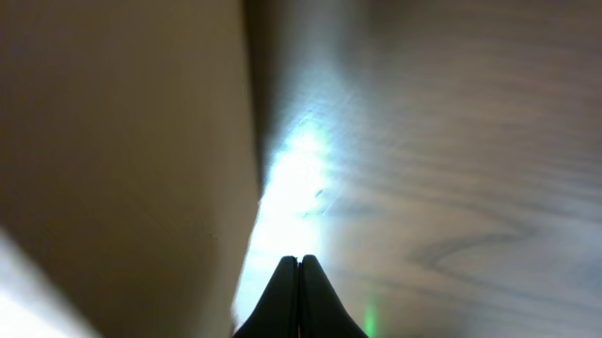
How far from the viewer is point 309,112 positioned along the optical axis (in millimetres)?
132

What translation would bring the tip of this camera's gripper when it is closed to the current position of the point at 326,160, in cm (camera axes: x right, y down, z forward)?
(1.4, -3.8, 5.2)

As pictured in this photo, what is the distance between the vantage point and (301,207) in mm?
169

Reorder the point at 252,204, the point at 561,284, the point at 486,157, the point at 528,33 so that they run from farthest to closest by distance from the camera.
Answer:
the point at 561,284 > the point at 252,204 > the point at 486,157 > the point at 528,33

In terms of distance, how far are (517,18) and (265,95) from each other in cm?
9.4

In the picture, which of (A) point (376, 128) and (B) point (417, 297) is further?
(B) point (417, 297)

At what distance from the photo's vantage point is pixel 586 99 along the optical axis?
0.380ft

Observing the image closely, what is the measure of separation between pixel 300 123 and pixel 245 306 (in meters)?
0.179

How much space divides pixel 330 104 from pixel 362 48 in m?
0.026

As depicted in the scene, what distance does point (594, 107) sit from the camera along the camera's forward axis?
0.385 feet

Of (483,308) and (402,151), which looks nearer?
(402,151)

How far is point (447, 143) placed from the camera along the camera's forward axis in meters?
0.134

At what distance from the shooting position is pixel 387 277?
201 millimetres

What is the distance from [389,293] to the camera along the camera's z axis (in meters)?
0.212

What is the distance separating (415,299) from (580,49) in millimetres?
173

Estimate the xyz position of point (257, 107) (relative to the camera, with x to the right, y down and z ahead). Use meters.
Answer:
(-0.018, -0.026, 0.134)

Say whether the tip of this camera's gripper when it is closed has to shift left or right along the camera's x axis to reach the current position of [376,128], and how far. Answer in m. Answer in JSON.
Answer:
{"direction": "right", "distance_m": 0.034}

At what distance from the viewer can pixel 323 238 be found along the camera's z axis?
0.184 meters

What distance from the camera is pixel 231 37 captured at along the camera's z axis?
11.2 centimetres

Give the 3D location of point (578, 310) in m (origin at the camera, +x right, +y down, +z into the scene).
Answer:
(0.185, 0.094, 0.200)

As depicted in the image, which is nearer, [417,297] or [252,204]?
[252,204]

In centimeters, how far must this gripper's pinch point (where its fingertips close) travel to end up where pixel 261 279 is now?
13.5

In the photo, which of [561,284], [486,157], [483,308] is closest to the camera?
[486,157]

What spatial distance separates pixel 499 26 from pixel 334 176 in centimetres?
8.9

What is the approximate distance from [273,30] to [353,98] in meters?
0.041

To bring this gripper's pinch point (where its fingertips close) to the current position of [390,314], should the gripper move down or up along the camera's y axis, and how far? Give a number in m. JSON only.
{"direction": "down", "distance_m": 0.077}

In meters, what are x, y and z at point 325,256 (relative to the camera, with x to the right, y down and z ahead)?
(0.018, 0.057, 0.194)
